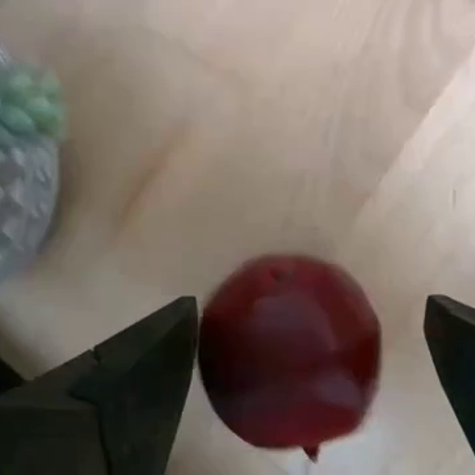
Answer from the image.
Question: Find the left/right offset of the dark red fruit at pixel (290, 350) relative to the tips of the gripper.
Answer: left 0.6 cm

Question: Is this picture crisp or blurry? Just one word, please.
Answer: Blurry

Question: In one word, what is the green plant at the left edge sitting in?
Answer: Pot

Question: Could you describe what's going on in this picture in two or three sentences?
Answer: A dark red, round fruit-like object sits on a pale wooden surface between the two black jaws of a gripper. At the left edge, part of a grey textured pot with a green succulent-like plant is visible.

